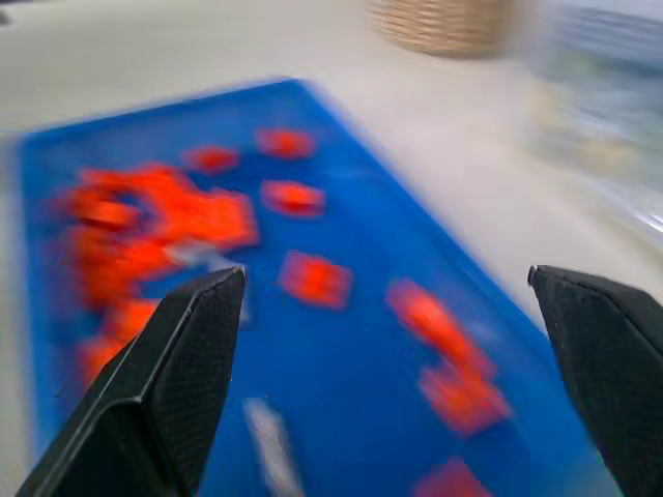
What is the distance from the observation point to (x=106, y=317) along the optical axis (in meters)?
0.23

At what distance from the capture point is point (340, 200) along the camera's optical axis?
299mm

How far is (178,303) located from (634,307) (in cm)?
8.0

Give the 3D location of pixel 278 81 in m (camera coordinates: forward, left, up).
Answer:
(0.332, 0.039, 0.136)

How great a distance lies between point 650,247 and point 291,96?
0.29 metres

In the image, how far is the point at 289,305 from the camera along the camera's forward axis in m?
0.24

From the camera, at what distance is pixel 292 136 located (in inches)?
13.53

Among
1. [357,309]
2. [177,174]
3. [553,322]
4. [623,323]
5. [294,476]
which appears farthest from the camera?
[177,174]

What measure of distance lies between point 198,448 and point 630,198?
1.128 feet

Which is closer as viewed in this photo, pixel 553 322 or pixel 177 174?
pixel 553 322

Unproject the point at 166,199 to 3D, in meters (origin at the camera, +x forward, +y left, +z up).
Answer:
(0.292, 0.115, 0.035)

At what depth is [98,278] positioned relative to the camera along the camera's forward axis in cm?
24.6

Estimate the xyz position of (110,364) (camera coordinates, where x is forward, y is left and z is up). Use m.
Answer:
(0.067, 0.036, -0.019)

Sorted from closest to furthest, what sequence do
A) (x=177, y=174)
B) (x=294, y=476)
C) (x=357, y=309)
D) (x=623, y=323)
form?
(x=623, y=323) → (x=294, y=476) → (x=357, y=309) → (x=177, y=174)

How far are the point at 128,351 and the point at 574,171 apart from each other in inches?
14.73

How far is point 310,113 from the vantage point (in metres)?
0.34

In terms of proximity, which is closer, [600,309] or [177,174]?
[600,309]

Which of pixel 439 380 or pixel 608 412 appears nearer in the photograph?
pixel 608 412

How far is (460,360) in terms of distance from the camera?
0.21 m

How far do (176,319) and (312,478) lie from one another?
14.0 centimetres

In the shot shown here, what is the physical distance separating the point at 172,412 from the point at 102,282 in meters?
0.21

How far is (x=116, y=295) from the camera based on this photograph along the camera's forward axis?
0.785 feet

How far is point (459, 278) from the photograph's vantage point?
245 mm
